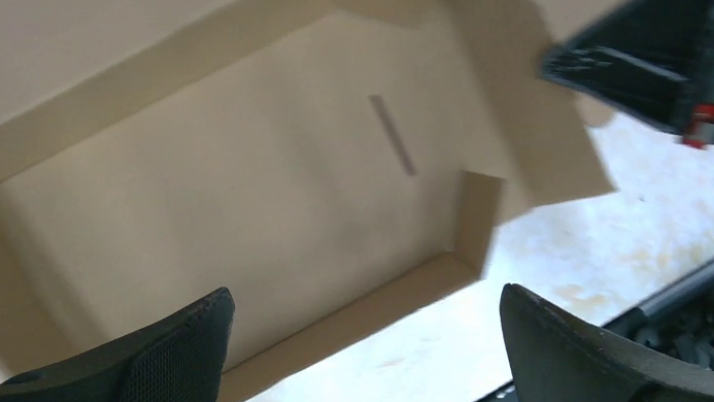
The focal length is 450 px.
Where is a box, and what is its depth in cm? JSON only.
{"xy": [296, 158], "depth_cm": 31.7}
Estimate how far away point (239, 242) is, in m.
0.313
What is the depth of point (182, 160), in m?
0.300
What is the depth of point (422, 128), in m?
0.336
